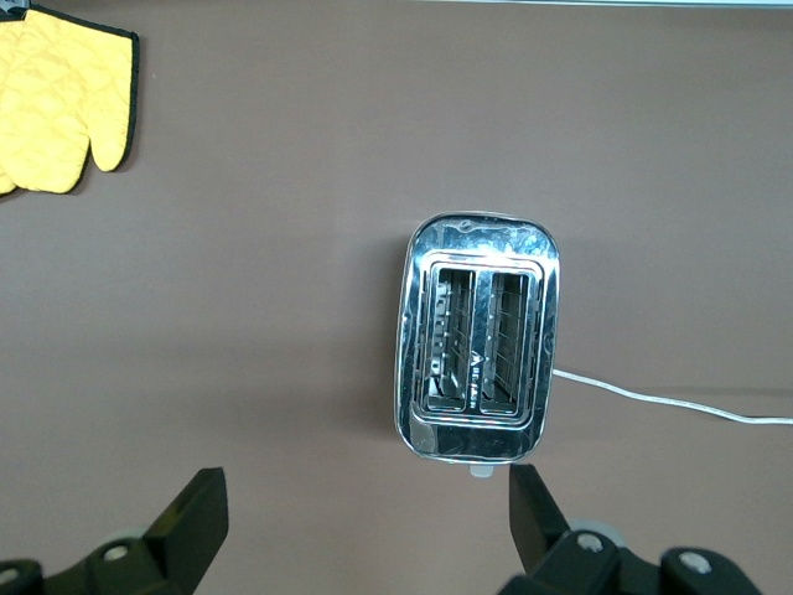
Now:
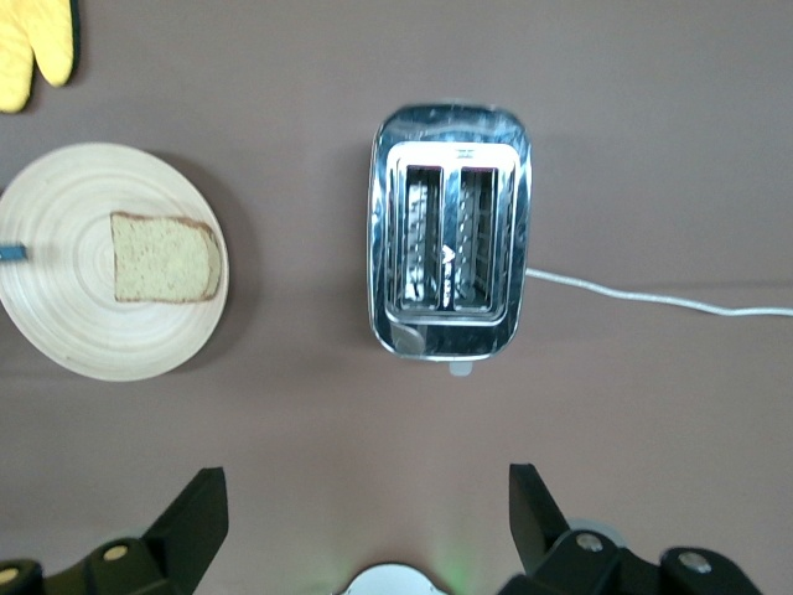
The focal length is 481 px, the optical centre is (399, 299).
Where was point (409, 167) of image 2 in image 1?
[442, 271]
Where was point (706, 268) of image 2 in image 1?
[724, 374]
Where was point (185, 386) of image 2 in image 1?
[192, 468]
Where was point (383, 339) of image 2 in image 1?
[405, 436]
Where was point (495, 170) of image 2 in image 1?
[523, 277]
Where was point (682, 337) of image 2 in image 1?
[701, 443]
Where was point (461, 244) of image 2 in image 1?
[489, 347]
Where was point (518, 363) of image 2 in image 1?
[535, 462]
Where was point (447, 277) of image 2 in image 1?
[475, 379]
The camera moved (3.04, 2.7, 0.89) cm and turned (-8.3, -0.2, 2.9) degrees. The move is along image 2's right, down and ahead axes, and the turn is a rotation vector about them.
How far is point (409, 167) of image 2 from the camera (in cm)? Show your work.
Same point in image 1: (442, 271)
Lens distortion: small
With the camera's turn undone = (442, 271) rotated by (8.3, 0.2, -2.9) degrees = (441, 198)
Parallax in x = 441 − 409 = 32 px
Pixels from centre = 441 − 399 = 42 px
Depth = (focal length × move right − pixels from centre × move ahead) ÷ parallax = (481 × 3.04 − 42 × 0.89) ÷ 32 = (1462.24 − 37.38) ÷ 32 = 1424.86 ÷ 32 = 44.5 cm
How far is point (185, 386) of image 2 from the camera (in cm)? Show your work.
Same point in image 1: (192, 468)
Lens distortion: small
With the camera's turn undone = (192, 468) rotated by (8.3, 0.2, -2.9) degrees = (209, 402)
Parallax in x = 209 − 185 = 24 px
Pixels from centre = 209 − 399 = -190 px
Depth = (focal length × move right − pixels from centre × move ahead) ÷ parallax = (481 × 3.04 − (-190) × 0.89) ÷ 24 = (1462.24 − (-169.1)) ÷ 24 = 1631.34 ÷ 24 = 68.0 cm
